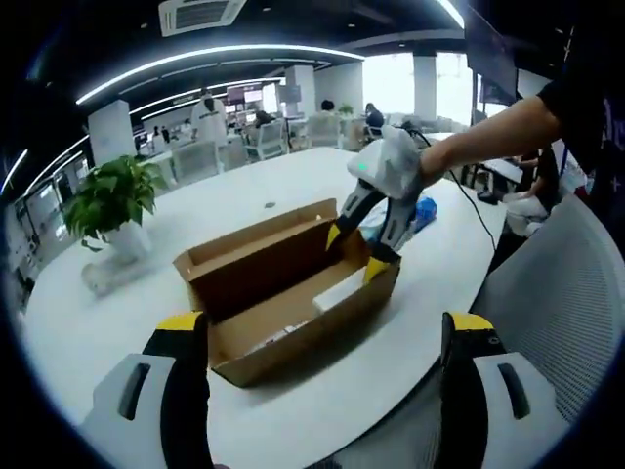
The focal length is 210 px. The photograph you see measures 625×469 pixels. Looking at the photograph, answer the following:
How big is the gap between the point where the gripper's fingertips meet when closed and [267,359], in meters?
0.140

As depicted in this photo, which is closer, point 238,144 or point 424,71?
point 238,144

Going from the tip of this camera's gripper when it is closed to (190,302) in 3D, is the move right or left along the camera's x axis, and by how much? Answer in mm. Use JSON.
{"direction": "left", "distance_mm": 176}

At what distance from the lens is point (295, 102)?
3.481 meters

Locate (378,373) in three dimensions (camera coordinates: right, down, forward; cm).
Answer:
(7.7, 19.9, 22.3)

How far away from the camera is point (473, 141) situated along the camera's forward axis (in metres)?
0.212

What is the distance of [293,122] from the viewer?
373.9cm

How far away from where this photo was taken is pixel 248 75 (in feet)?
16.070

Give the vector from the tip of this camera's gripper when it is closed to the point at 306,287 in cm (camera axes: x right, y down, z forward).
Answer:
(-2.6, 5.9, 23.8)

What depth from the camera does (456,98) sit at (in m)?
3.217

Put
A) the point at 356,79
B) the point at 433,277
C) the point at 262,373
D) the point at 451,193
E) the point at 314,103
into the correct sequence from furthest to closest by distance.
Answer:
the point at 314,103 > the point at 356,79 > the point at 451,193 > the point at 433,277 > the point at 262,373

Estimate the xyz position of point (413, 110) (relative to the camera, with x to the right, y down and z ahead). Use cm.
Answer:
(218.7, -277.2, 404.6)

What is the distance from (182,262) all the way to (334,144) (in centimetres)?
288.1

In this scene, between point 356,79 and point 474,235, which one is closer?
point 474,235

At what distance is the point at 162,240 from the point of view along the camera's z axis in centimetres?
50.8

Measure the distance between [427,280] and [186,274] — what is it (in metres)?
0.433

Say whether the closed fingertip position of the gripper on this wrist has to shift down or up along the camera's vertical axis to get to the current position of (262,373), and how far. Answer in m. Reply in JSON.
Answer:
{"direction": "down", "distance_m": 0.137}

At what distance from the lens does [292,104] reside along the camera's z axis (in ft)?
12.109

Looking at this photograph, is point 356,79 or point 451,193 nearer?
point 451,193

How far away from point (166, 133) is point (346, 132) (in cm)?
529.7

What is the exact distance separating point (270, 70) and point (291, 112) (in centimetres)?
300.6

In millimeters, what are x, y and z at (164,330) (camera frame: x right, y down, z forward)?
(-77, 51, 70)

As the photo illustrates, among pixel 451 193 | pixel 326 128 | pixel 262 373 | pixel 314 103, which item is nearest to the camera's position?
pixel 262 373

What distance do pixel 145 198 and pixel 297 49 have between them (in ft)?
17.343

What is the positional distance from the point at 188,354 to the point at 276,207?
587 millimetres

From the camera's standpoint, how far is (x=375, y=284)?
0.267 m

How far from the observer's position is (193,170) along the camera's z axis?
1.616 m
